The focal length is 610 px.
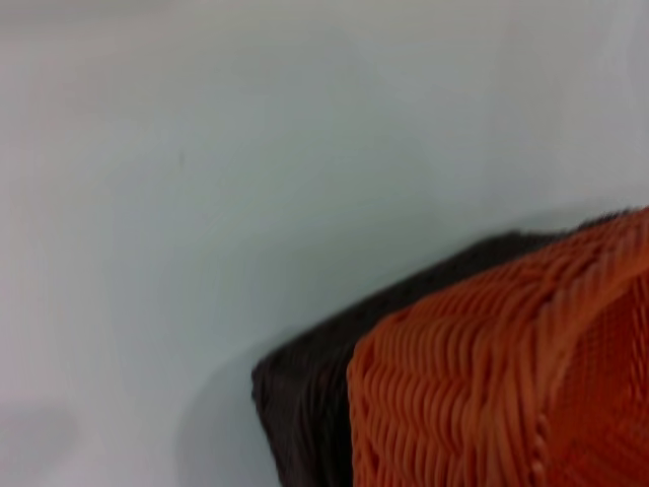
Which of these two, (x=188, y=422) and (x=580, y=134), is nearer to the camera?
(x=188, y=422)

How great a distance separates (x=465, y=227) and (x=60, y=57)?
281 millimetres

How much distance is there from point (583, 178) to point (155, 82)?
1.176 feet

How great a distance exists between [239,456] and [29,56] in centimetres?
23.7

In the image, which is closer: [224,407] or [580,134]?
[224,407]

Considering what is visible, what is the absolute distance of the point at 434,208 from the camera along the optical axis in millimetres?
424

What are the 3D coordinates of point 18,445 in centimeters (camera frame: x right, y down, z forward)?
(-14.7, 9.5, 29.2)

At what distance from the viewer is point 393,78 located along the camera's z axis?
39.4 centimetres

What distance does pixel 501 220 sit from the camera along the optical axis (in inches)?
18.17

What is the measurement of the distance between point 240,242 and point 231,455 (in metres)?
0.122

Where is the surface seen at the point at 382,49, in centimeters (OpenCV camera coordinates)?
(3.2, -12.3, 38.7)

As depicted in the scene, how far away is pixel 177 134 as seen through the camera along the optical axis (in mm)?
320

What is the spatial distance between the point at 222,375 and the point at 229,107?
0.150 metres

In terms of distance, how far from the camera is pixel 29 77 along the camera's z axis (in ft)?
0.920

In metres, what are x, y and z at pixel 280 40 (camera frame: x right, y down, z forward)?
(-0.029, -0.115, 0.348)

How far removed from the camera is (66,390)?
301mm

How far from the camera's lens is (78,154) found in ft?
0.966

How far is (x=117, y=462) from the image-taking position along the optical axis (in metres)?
0.318

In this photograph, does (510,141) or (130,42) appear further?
(510,141)

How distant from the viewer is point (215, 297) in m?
0.340

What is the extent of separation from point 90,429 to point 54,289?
7.4 cm
